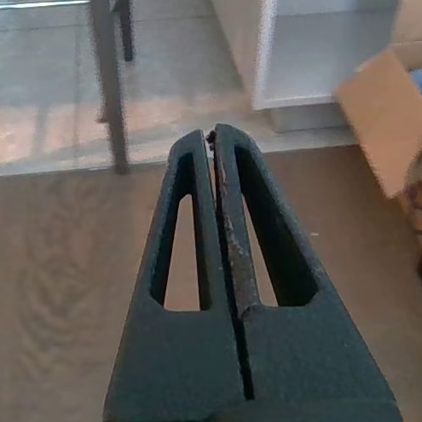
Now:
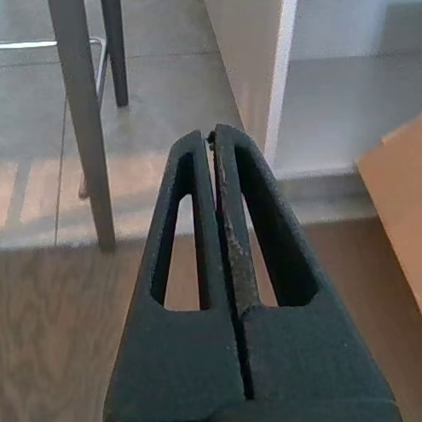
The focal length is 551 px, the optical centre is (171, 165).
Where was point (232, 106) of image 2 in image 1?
[227, 57]
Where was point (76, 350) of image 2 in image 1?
[99, 247]
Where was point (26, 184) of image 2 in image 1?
[47, 123]
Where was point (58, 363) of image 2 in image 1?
[84, 257]
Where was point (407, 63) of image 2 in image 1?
[380, 16]
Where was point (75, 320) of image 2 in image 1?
[96, 226]
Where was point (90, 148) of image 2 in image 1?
[110, 74]
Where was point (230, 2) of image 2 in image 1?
out of view
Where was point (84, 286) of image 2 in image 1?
[103, 200]
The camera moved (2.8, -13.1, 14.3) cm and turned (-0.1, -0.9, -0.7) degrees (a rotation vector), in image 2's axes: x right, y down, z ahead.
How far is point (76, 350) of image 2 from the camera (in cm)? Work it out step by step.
In image 1: (99, 247)
Lens distortion: small
With the camera's turn undone = (99, 247) rotated by (0.1, 0.9, 0.7) degrees = (107, 245)
Disparity in y = 245 − 350 = -105 px
Pixels from centre = 245 − 165 = 80 px
Depth = (focal length × move down − pixels from centre × move ahead) / disparity = (551 × (-13.1) − 80 × 14.3) / (-105) = (-7218.1 − 1144) / (-105) = -8362.1 / (-105) = 79.6 cm
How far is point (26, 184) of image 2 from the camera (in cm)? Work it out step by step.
In image 1: (47, 123)
Lens distortion: small
With the camera's turn undone = (47, 123) rotated by (0.1, 0.9, 0.7) degrees = (57, 121)
Disparity in y = 121 − 184 = -63 px
Pixels from centre = 121 − 165 = -44 px
Depth = (focal length × move down − pixels from centre × move ahead) / disparity = (551 × (-13.1) − (-44) × 14.3) / (-63) = (-7218.1 − (-629.2)) / (-63) = -6588.9 / (-63) = 104.6 cm
